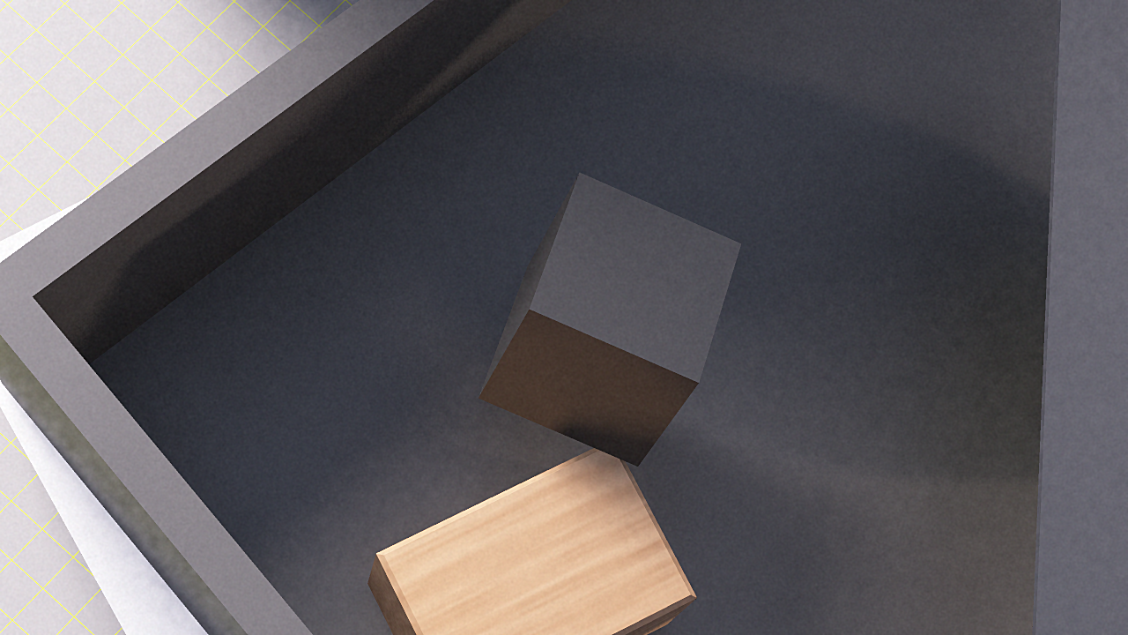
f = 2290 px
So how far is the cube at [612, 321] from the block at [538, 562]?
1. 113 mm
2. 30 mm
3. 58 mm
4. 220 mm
3.
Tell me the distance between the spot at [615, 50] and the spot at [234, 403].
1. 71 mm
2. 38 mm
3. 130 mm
3.
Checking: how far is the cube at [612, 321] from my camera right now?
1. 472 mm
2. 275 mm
1.
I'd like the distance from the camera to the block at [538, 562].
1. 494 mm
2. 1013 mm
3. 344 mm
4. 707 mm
1.
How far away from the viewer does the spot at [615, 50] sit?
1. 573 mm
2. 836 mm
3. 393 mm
1.
